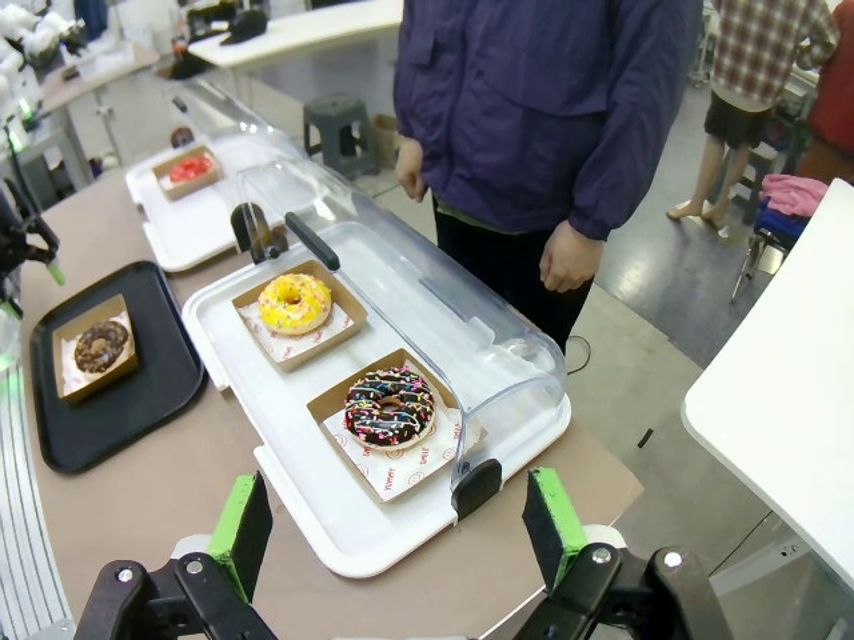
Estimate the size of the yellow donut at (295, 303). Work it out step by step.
Physical span ~ 9.4 cm
Edges: (259, 304), (331, 304)
Span in the image = 331 - 259 = 72 px
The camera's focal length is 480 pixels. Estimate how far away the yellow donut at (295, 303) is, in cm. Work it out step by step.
Distance from the camera = focal length * physical span / span in the image = 480 * 9.4 / 72 = 62.7 cm
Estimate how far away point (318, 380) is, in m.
0.551
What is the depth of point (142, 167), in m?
0.909
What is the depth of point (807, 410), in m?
0.516
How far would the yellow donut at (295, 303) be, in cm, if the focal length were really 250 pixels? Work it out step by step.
Distance from the camera = focal length * physical span / span in the image = 250 * 9.4 / 72 = 32.6 cm
